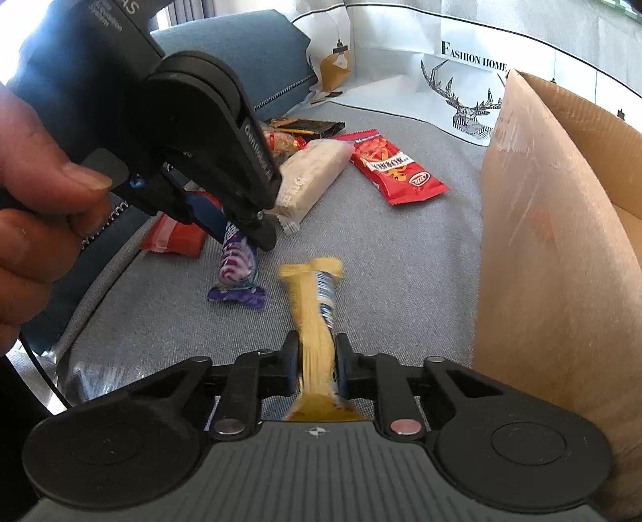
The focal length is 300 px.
Find the distance between point x=493, y=262 and the camera.
Answer: 0.179 m.
Find the distance between point x=377, y=319 and the camera.
Answer: 0.185 m.
Find the distance between point x=342, y=67 and the camera.
Answer: 0.440 m.
Find the distance between point x=260, y=142 and the camera.
Answer: 0.115 m.
Find the distance between point x=151, y=418 and the camera.
Answer: 0.054 m.
Find the distance between point x=500, y=296 and the camera.
Answer: 0.149 m.
At what distance from the camera does point x=495, y=264 appear?
Answer: 0.171 m.
